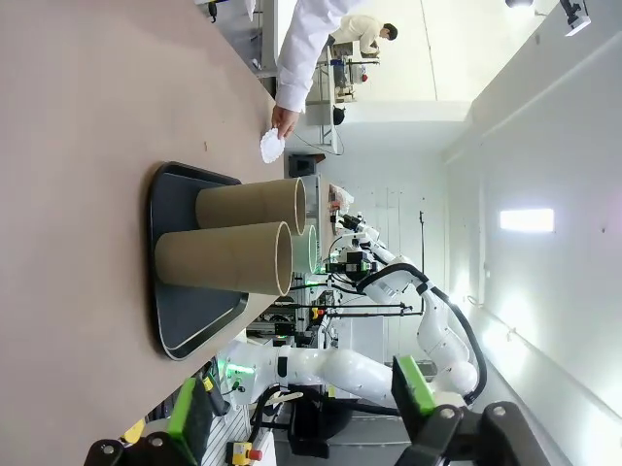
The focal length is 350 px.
Looking at the point at <447, 422> and the point at <389, 52>, the one further back is the point at <389, 52>.
Between the point at <501, 26> and the point at <556, 367>, the one more in the foreground is the point at <556, 367>.
As for the point at <240, 297> and the point at <32, 382>, the farther away is the point at <240, 297>.
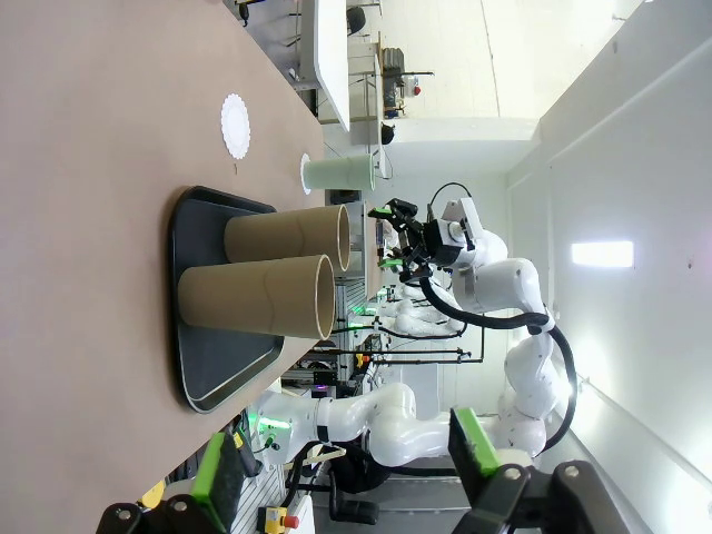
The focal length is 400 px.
Looking at the point at <415, 69> and the point at <140, 56>, the one further back is the point at <415, 69>.
Between the point at <134, 138> and the point at <554, 98>, the one more in the foreground is the point at <134, 138>.
As for the point at <98, 338> and the point at <283, 200>, the farther away is the point at <283, 200>.
